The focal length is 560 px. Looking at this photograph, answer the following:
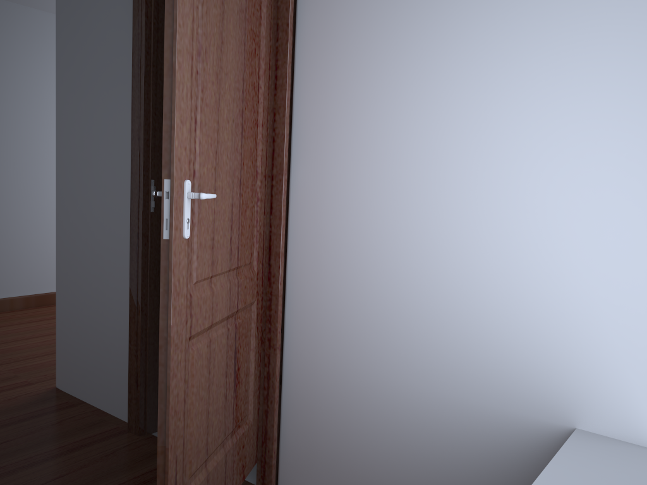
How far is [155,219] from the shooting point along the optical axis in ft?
7.88

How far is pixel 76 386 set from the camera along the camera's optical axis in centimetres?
285

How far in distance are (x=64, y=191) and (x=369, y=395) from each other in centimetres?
195

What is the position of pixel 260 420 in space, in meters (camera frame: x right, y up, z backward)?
(-0.22, -0.64, -1.99)

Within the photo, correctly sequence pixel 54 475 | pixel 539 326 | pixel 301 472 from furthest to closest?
pixel 54 475, pixel 301 472, pixel 539 326

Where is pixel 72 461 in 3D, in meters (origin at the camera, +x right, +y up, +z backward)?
(-0.99, -0.86, -2.21)

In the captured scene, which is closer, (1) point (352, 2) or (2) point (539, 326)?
(2) point (539, 326)

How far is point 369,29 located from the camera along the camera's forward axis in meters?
1.70

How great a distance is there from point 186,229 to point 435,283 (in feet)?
2.37

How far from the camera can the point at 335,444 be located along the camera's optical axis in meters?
1.86

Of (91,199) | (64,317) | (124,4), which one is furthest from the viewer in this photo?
(64,317)

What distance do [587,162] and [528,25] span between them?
1.25 feet

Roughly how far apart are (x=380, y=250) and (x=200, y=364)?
626mm

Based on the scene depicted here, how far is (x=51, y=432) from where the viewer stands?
2454 millimetres

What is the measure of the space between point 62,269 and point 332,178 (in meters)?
1.77

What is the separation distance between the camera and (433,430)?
64.3 inches

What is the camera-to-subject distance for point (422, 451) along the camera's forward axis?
5.45ft

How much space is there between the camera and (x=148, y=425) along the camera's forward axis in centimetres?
247

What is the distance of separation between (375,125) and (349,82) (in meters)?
0.17

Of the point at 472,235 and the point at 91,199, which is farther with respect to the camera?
the point at 91,199

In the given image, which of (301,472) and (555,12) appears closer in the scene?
(555,12)

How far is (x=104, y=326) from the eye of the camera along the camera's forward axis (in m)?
2.66

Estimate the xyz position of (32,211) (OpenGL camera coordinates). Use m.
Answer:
(-2.44, 0.26, -4.70)
